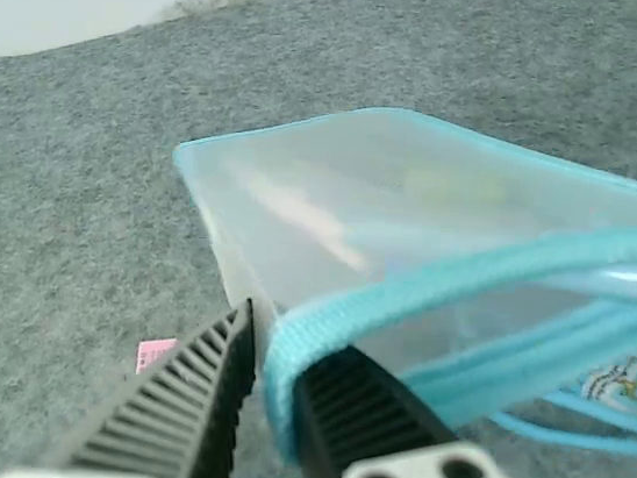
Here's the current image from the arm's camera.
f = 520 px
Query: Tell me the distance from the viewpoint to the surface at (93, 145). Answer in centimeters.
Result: I'd estimate 29.4cm.
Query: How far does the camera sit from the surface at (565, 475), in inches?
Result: It's about 7.3in away.
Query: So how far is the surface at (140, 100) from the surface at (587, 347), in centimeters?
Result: Close to 27.7cm.
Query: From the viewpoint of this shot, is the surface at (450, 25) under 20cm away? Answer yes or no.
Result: No
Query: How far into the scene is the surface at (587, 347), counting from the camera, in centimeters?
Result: I'd say 13.5cm.
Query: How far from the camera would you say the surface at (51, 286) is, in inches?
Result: It's roughly 9.5in from the lens.
